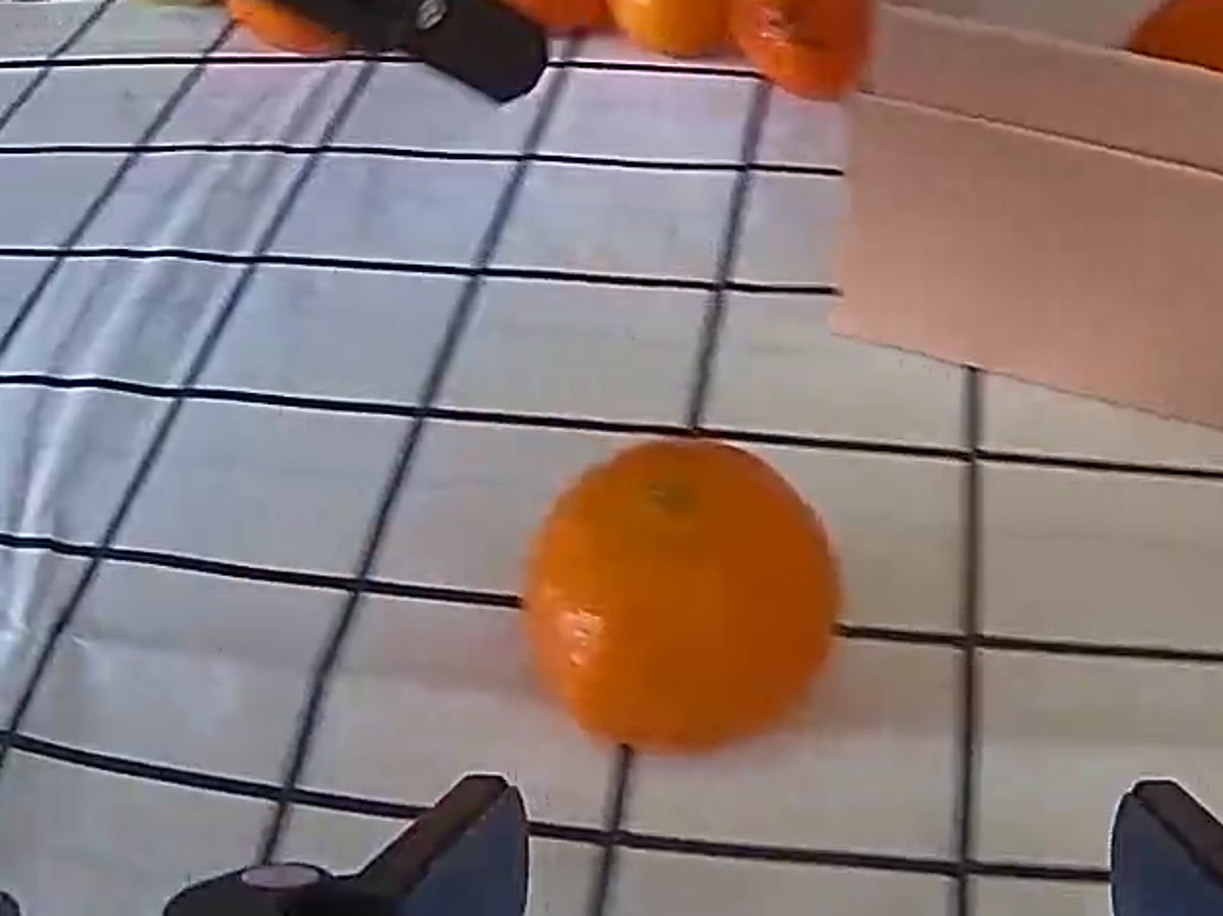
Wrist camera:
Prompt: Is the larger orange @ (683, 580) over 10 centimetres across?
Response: No.

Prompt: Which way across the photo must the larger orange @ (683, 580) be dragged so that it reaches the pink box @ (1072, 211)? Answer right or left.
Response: Right.

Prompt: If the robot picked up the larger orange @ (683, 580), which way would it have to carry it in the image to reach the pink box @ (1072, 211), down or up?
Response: Up.

